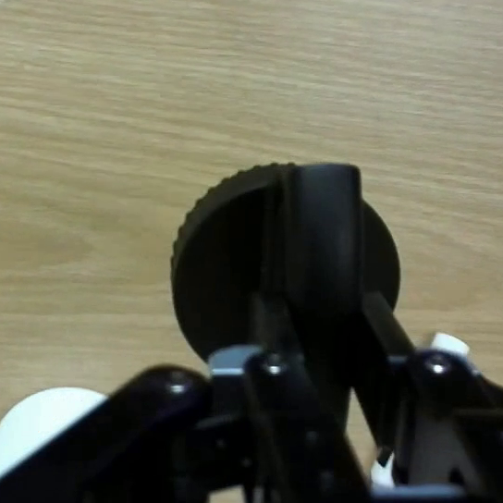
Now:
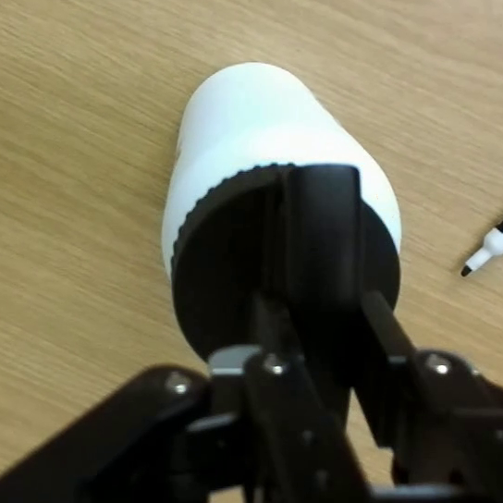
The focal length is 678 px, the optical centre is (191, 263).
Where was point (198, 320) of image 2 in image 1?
moved
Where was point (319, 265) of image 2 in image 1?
moved
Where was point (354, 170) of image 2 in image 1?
moved
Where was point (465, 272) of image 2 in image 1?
out of view
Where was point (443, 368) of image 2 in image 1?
on the gripper
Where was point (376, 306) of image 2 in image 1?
on the gripper
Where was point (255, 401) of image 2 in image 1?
on the gripper
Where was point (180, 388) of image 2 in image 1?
on the gripper
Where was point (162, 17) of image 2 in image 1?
out of view
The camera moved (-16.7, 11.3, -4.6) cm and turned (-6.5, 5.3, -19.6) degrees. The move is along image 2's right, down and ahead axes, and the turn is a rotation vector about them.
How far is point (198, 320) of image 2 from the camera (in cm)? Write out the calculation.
Match in image 1: it moved, so can't triangulate
Estimated depth ≈ 19.5 cm
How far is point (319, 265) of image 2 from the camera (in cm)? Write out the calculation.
Match in image 1: it moved, so can't triangulate
Estimated depth ≈ 15.8 cm
